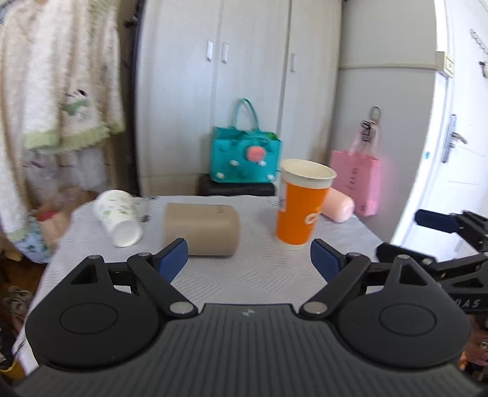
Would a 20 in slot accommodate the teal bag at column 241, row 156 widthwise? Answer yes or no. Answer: Yes.
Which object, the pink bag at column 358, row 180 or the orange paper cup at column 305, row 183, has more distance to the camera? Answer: The pink bag.
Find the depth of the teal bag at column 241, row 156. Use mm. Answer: About 931 mm.
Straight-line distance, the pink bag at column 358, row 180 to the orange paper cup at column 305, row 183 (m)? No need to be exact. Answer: About 0.81 m.
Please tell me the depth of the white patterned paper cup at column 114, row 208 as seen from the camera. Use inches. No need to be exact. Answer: About 12 in.
